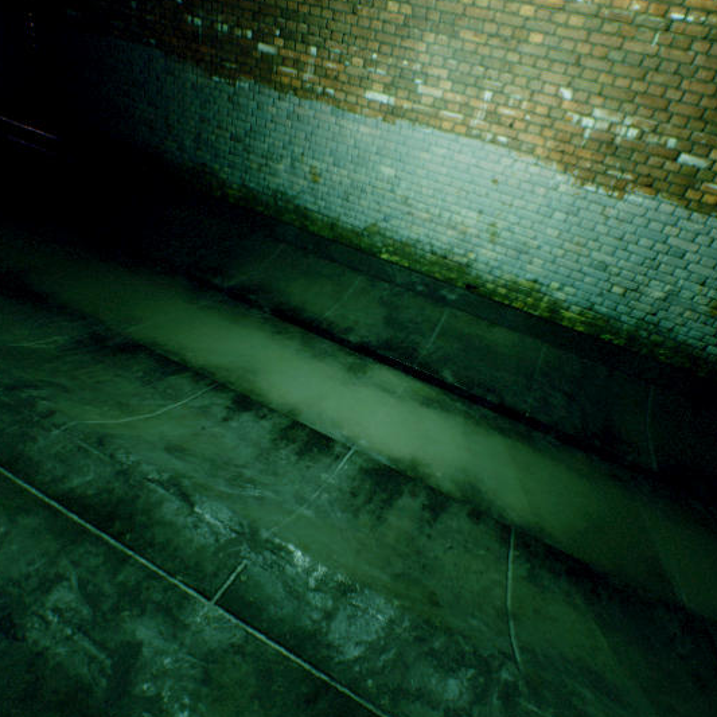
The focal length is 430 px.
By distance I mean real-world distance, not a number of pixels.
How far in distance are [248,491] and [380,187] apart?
4.42 meters

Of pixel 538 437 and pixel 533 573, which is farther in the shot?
pixel 538 437

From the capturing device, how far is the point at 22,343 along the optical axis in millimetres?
3254

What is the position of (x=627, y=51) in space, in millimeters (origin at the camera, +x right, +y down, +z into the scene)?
(2519, -2867, 4099)

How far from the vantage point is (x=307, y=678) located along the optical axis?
5.12 ft

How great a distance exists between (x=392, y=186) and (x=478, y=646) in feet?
16.5

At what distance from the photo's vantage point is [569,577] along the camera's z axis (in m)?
2.70

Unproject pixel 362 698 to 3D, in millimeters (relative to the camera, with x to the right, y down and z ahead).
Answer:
(14, 1246, 1548)

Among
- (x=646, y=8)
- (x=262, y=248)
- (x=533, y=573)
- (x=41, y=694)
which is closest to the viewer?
(x=41, y=694)

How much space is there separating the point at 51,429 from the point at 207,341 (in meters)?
2.15

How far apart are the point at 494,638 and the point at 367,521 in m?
0.91

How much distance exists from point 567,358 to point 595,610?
10.6 ft

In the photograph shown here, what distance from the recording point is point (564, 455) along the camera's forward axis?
4.15m

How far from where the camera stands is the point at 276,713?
1.45 metres

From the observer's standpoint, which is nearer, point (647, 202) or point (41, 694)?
point (41, 694)

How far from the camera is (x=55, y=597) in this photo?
1585 millimetres

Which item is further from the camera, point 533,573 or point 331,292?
point 331,292

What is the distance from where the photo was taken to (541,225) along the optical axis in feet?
16.5

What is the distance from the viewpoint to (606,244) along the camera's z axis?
4854mm

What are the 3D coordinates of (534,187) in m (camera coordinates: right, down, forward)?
(1.99, -1.93, 4.92)

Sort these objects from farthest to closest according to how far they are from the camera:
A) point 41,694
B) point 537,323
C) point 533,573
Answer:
point 537,323
point 533,573
point 41,694

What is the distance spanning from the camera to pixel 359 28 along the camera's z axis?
4957 mm

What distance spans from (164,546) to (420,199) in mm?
4844
